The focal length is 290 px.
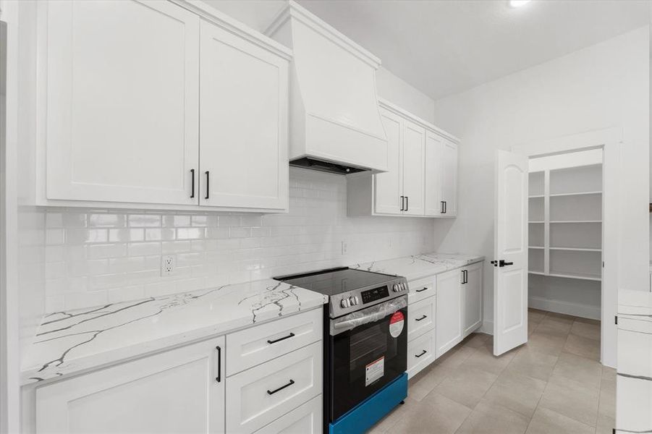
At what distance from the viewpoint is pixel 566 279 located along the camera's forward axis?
432cm

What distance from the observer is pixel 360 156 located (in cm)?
208

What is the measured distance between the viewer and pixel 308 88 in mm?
1849

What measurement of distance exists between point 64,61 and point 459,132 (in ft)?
13.0

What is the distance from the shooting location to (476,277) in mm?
3406

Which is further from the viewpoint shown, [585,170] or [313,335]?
[585,170]

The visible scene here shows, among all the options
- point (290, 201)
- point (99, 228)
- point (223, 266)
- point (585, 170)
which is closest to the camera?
point (99, 228)

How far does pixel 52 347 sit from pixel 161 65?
1.23 metres

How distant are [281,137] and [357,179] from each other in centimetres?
104

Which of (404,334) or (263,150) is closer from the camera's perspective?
(263,150)

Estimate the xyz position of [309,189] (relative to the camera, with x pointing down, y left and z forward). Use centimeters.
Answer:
(-23, 14, 243)

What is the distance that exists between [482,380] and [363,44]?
3.30 m

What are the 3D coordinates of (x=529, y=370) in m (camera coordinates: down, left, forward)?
(1.42, -1.88, 2.66)

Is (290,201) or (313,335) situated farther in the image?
(290,201)

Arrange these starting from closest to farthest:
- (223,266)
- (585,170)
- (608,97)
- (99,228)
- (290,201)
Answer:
(99,228), (223,266), (290,201), (608,97), (585,170)

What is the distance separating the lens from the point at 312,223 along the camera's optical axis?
8.11 ft

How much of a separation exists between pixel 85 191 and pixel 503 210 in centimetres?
331

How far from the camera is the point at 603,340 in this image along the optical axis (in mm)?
2758

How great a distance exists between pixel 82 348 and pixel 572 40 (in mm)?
4306

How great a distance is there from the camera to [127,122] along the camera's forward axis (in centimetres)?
127

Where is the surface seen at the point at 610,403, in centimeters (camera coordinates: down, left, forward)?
(140, -214, 216)

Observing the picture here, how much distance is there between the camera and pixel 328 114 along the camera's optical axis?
1.89 m

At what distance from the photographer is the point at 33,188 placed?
107 cm
